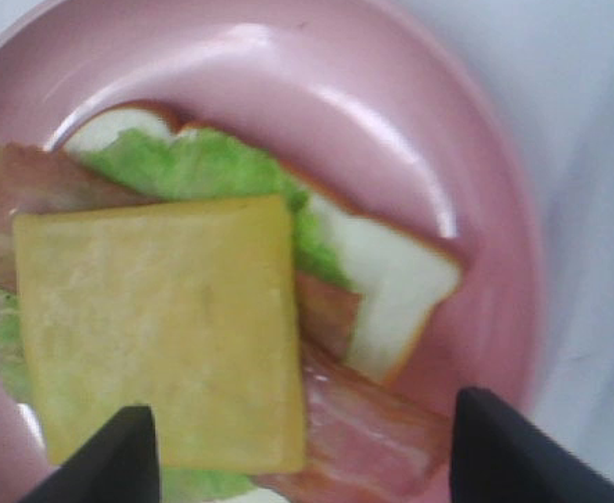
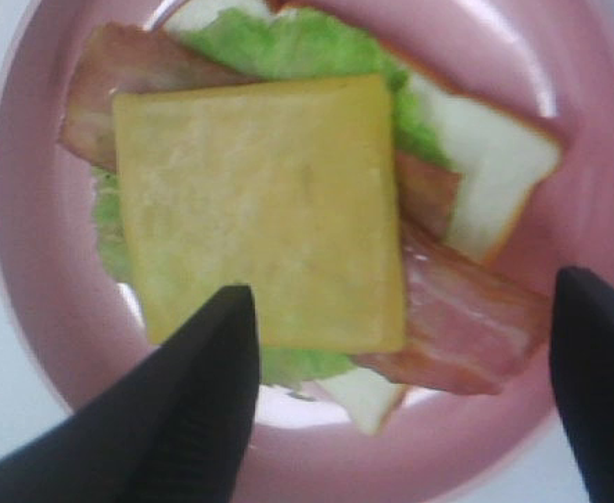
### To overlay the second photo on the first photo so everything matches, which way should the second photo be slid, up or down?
Down

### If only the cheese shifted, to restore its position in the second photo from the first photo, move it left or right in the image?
Right

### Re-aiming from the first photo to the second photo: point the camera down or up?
Down

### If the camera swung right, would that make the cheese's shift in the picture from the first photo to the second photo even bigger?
No

